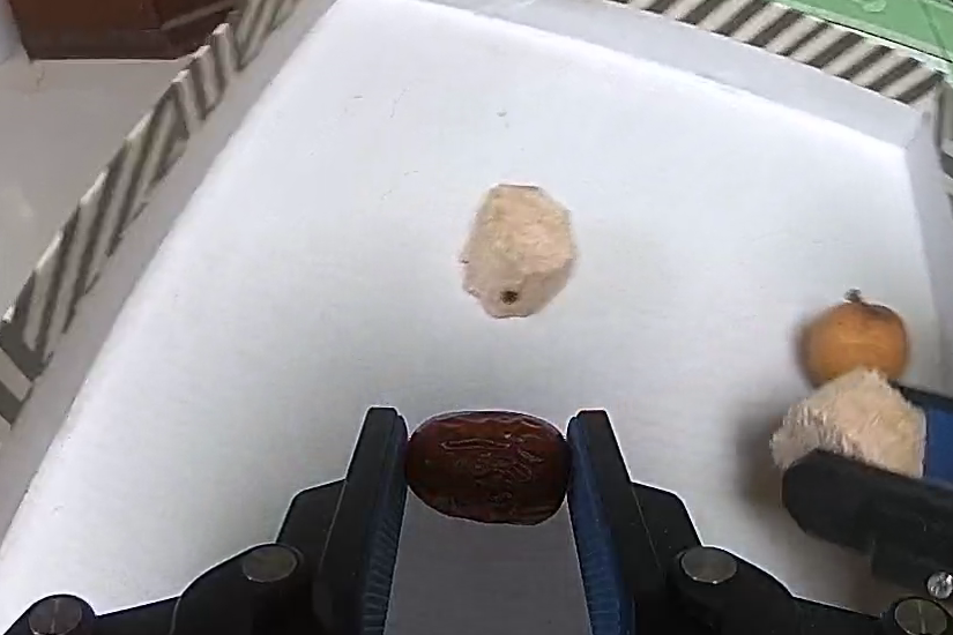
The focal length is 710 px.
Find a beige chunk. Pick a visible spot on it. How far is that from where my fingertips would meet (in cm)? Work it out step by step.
Where the fingertips would meet: at (482, 451), depth ≈ 13.1 cm
Beige chunk: at (521, 247), depth ≈ 16.4 cm
Ahead = object depth - fingertip depth = 16.4 - 13.1 = 3.3 cm
Right of the fingertips ≈ 0.9 cm
Down from the fingertips ≈ -3.9 cm
Straight-line distance = √(ahead² + right² + down²) = √(3.3² + 0.9² + (-3.9)²) = 5.2 cm
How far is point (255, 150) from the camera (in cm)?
19.4
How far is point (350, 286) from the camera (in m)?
0.173
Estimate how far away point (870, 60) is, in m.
0.214
